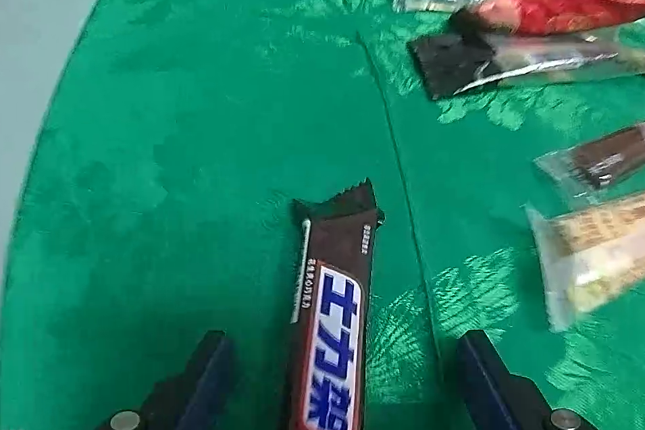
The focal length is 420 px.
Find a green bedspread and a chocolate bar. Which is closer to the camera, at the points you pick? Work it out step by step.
Green bedspread: pixel (241, 72), depth ≈ 18.3 cm
Chocolate bar: pixel (327, 356), depth ≈ 10.5 cm
Comparison: 10.5 < 18.3
Closer to the camera: chocolate bar
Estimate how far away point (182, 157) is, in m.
0.159
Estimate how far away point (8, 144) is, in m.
0.141
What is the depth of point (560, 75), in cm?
17.7
